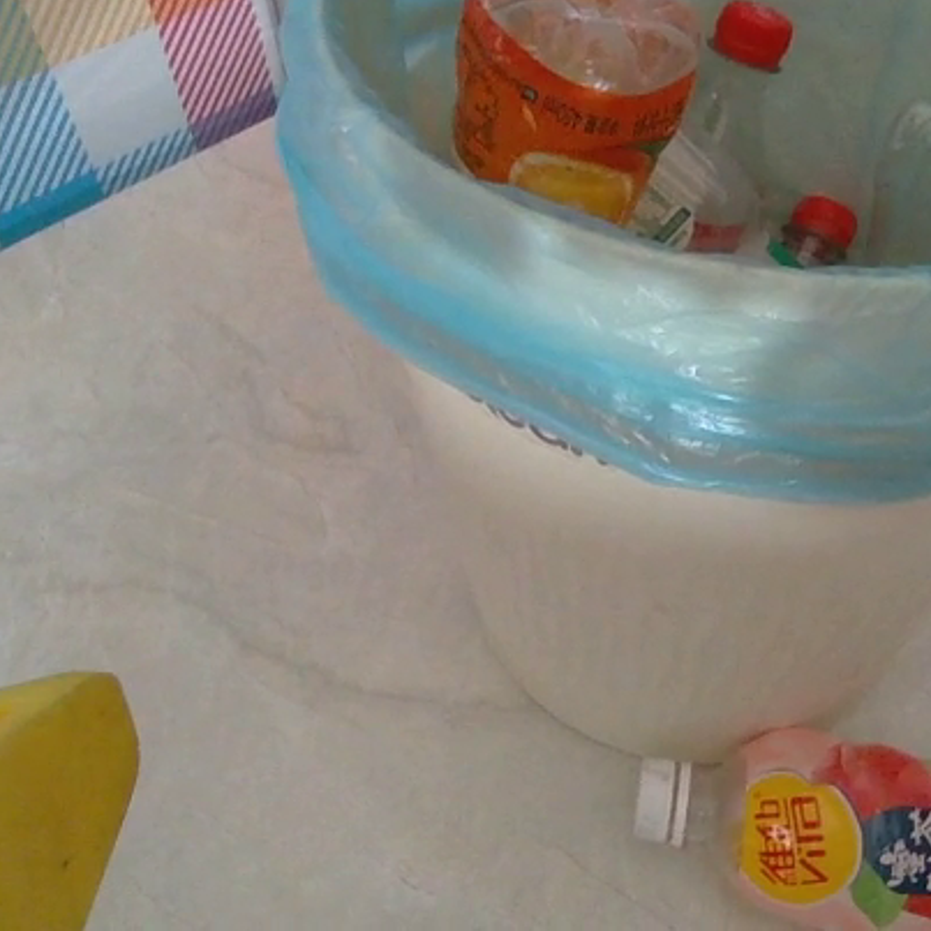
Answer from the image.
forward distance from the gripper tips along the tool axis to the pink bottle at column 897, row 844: 5.7 in
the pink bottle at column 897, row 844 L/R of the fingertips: right
